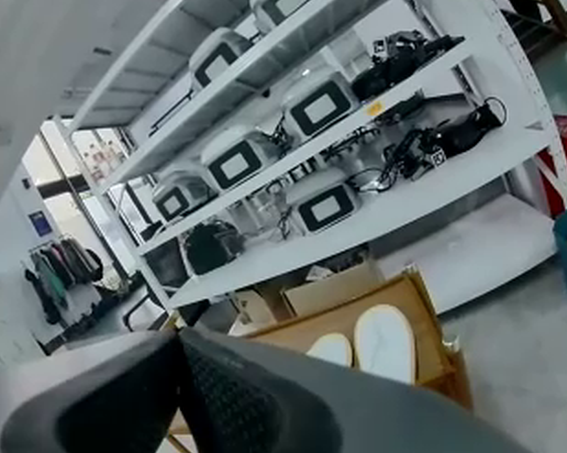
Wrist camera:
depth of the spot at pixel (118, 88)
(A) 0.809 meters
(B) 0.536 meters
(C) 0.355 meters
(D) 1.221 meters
(D)
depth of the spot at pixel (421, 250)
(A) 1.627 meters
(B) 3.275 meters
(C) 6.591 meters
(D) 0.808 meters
(A)
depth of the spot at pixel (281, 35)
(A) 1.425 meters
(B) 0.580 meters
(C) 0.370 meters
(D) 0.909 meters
(D)
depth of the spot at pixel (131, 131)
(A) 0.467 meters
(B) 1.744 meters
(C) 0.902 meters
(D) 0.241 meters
(B)
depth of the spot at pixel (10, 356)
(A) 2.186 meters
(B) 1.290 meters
(A)
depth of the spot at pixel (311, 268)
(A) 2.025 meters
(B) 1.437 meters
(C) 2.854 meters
(B)
